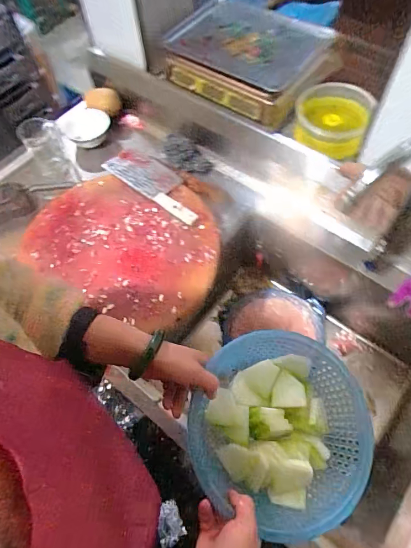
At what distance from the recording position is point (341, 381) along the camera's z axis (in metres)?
0.529

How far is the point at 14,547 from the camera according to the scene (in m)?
0.219

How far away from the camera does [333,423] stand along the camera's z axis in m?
0.528

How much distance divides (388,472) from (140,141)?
1002mm

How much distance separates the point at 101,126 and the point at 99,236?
38.9 centimetres

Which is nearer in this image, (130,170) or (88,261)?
(88,261)

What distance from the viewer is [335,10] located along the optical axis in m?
1.631

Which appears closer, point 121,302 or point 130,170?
point 121,302

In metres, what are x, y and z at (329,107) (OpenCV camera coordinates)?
(0.283, -0.379, 0.816)

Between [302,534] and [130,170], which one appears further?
[130,170]

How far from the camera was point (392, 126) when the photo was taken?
643 millimetres

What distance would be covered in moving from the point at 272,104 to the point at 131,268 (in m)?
0.477

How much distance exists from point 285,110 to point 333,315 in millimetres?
527

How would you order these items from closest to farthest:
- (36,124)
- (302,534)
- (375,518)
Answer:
1. (302,534)
2. (375,518)
3. (36,124)

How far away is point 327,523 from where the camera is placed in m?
0.445

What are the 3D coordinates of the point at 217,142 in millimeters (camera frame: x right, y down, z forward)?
(29, -325, 887)

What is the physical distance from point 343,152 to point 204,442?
2.121 ft

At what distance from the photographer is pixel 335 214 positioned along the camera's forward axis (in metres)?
0.773

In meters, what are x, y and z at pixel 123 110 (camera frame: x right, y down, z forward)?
(-0.234, -0.466, 1.018)

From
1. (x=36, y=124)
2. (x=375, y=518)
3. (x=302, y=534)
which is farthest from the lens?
(x=36, y=124)

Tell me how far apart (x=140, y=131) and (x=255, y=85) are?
382 mm

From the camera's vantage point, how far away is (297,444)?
1.680 feet

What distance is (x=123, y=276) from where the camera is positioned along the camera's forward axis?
2.368ft
